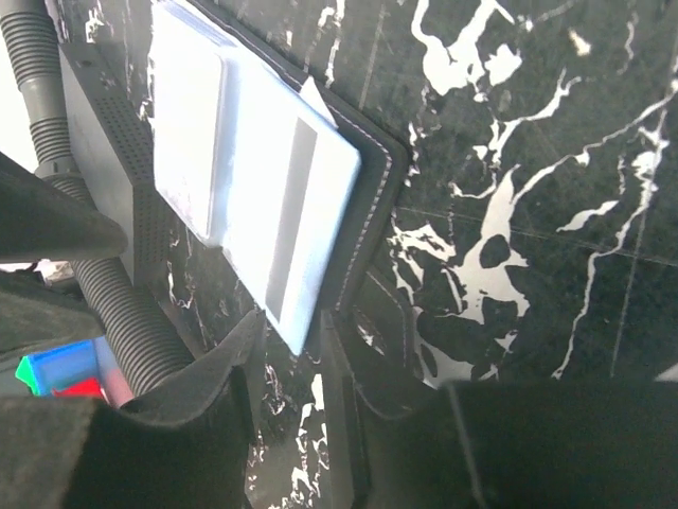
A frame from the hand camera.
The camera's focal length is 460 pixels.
<question>The surface at (585,326) is how far from the camera? Use a full sentence.</question>
<answer>In this image, the depth of the surface at (585,326) is roughly 10.1 centimeters.</answer>
<question>Work out how far the surface at (19,334) is from the camera's viewpoint. Use a full sentence.</question>
<answer>The picture puts the surface at (19,334) at a depth of 14.6 centimeters.</answer>
<question>How far back from the lens is the surface at (127,41)? Use a full sentence.</question>
<answer>The camera is separated from the surface at (127,41) by 27.7 centimeters.</answer>
<question>Okay, the surface at (316,183) versus the surface at (522,211): which one's closer to the camera? Use a full sentence.</question>
<answer>Looking at the surface at (316,183) and the surface at (522,211), what sits nearer the lens is the surface at (522,211).</answer>
<question>Next, the distance between the surface at (127,41) and the surface at (19,334). Use a full sentence.</question>
<answer>The vector from the surface at (127,41) to the surface at (19,334) has a length of 20.8 centimeters.</answer>
<question>From this vantage point, how far off is the surface at (255,98)? Use a full sentence.</question>
<answer>In this image, the depth of the surface at (255,98) is roughly 15.7 centimeters.</answer>
